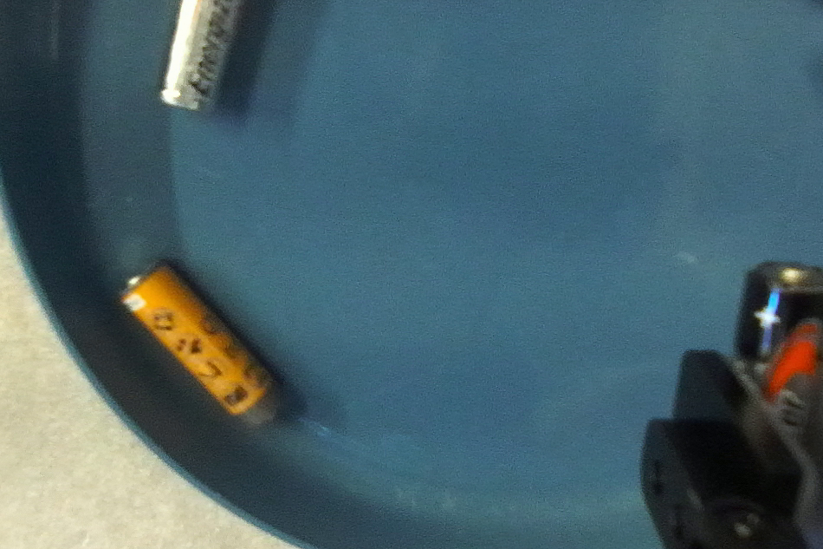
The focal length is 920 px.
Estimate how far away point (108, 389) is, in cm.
22.2
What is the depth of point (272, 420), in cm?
24.8
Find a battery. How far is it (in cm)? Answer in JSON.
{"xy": [185, 324], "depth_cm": 22.4}
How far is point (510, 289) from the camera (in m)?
0.23
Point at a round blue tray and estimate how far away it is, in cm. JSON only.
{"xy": [526, 136], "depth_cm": 21.8}
